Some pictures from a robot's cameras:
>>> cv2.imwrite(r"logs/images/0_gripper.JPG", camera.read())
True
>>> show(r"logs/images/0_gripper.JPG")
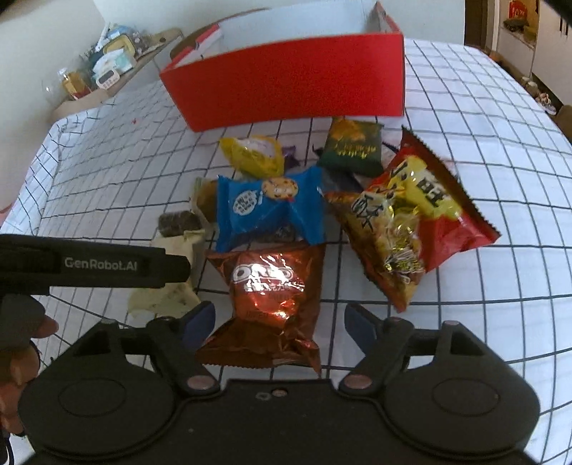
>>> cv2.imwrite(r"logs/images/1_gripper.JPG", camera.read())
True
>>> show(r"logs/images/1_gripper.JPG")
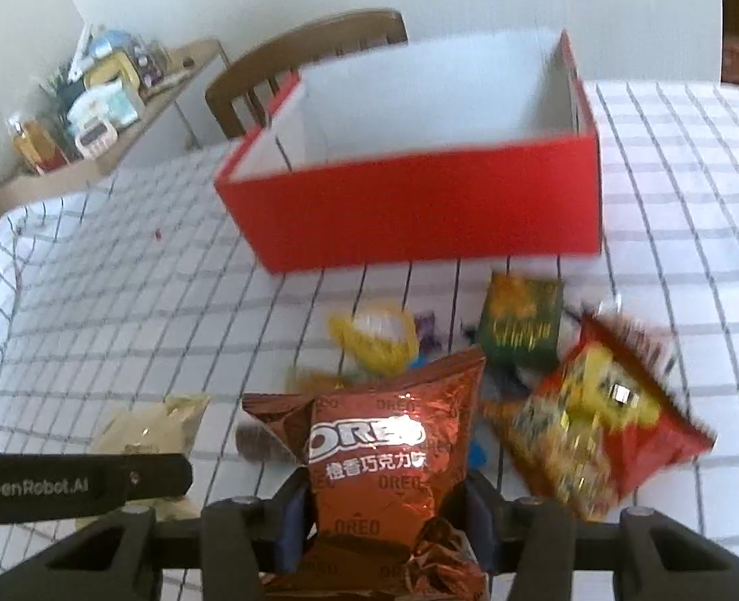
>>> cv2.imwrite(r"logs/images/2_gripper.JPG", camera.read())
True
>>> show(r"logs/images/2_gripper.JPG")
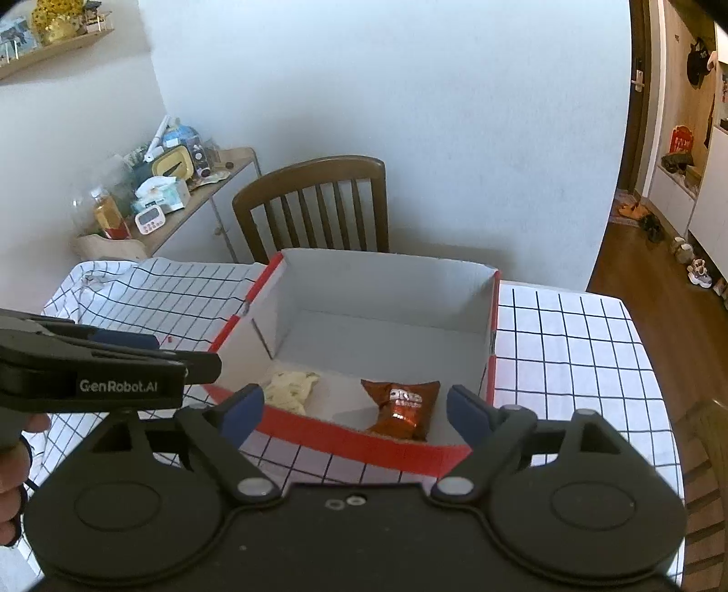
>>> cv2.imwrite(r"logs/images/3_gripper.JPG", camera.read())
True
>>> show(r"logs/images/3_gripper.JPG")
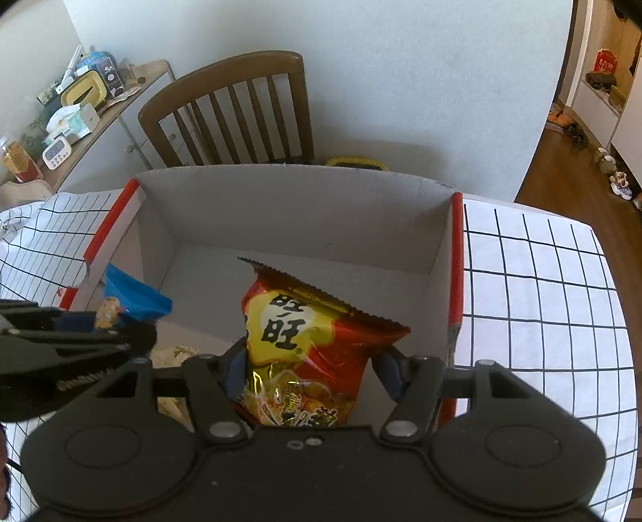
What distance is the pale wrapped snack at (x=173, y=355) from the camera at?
22.6 cm
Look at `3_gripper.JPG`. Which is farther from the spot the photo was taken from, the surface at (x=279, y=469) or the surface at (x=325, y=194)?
the surface at (x=325, y=194)
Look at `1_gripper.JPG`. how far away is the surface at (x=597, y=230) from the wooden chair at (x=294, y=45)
88.1 cm
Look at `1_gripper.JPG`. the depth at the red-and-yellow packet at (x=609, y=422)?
20.6 cm
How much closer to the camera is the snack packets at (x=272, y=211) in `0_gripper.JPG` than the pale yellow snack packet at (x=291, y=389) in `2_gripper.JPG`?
18.0 cm
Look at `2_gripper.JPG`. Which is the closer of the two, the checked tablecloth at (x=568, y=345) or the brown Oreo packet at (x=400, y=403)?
the brown Oreo packet
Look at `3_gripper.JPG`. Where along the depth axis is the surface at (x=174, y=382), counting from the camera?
8.1 cm
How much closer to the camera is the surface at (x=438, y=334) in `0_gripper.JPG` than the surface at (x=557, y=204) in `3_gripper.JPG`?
115.0 cm
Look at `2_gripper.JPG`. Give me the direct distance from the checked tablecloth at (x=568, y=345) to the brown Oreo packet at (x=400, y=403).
25.7 cm
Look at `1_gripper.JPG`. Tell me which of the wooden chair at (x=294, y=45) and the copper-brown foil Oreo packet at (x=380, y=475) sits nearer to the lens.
the copper-brown foil Oreo packet
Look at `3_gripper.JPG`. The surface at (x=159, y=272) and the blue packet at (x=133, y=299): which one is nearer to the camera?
the blue packet at (x=133, y=299)
